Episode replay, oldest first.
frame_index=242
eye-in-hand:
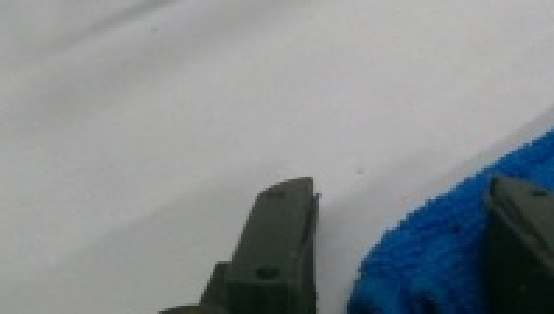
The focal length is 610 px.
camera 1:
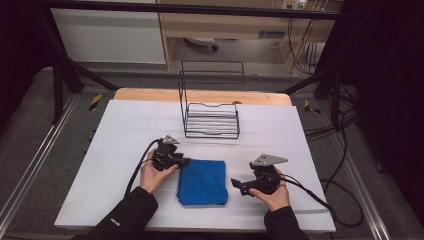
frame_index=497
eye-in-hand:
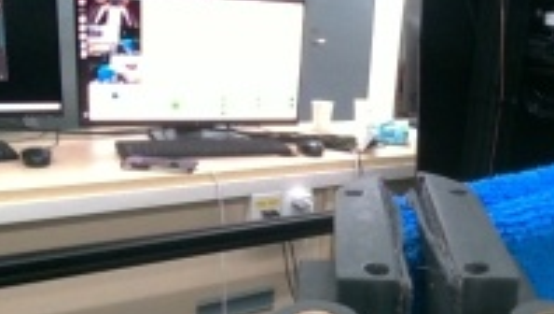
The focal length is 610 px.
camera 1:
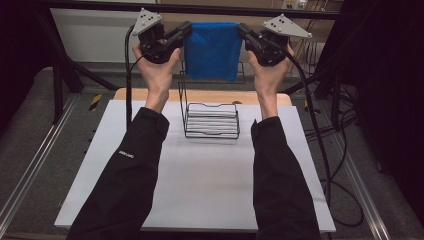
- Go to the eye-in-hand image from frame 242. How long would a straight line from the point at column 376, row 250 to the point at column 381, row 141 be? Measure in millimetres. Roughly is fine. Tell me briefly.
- 42 mm or so.
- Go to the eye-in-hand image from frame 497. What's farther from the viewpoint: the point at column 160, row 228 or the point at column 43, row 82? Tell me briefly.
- The more distant is the point at column 43, row 82.
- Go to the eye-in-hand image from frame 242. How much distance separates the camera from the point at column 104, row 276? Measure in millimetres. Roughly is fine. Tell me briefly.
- Around 110 mm.
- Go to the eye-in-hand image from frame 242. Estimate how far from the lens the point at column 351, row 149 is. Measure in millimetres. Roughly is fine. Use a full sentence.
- The camera is 126 mm from the point at column 351, row 149.
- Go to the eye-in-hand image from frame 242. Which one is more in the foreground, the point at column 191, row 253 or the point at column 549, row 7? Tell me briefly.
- Pretty sure it's the point at column 191, row 253.
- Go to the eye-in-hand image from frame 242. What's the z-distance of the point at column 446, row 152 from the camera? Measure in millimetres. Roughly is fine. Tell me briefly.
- Maybe 128 mm.
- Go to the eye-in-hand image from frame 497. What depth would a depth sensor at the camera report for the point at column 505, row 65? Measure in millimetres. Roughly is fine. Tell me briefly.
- The depth is 1291 mm.
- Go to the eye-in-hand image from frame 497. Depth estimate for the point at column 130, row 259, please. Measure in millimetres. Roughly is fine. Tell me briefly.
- Depth: 992 mm.
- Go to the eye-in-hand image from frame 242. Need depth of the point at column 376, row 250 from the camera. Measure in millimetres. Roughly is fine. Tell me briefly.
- Estimated at 91 mm.
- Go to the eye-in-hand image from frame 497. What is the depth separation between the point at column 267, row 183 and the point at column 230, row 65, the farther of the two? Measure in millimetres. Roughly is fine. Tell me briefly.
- About 281 mm further away.
